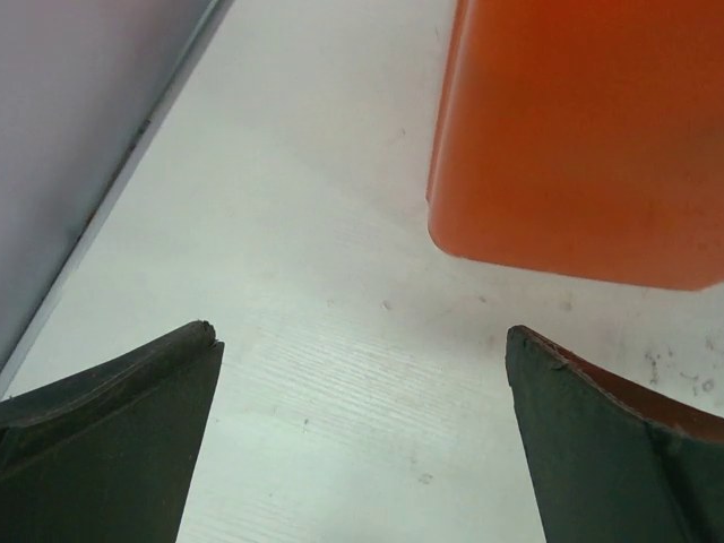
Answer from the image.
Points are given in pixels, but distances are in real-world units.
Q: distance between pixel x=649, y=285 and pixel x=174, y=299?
13.9 inches
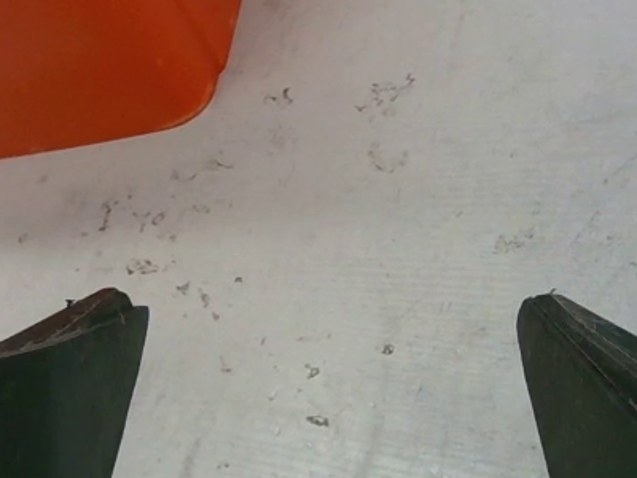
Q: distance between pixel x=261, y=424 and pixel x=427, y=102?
7.7 inches
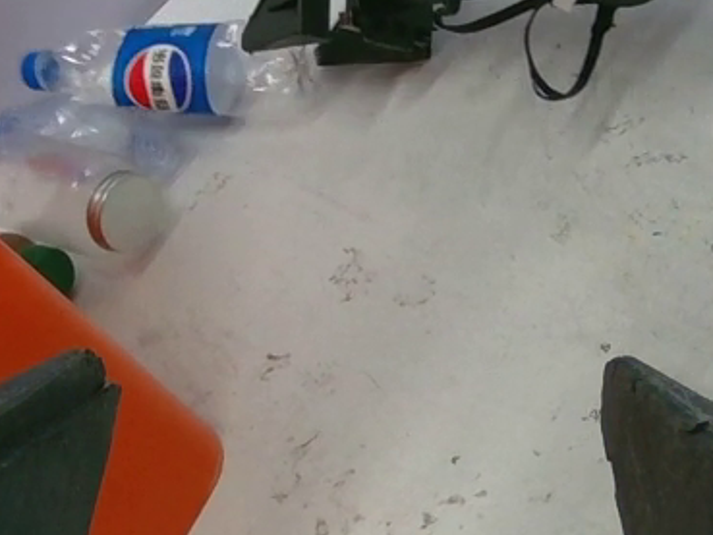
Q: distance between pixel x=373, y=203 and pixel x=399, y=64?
4.7 inches
